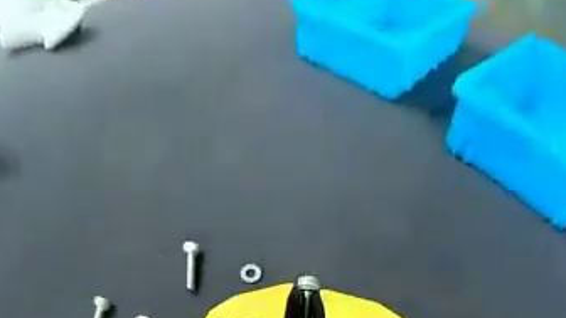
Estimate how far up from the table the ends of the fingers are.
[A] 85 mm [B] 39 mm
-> [B] 39 mm
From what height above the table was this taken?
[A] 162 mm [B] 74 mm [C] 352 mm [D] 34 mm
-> [A] 162 mm
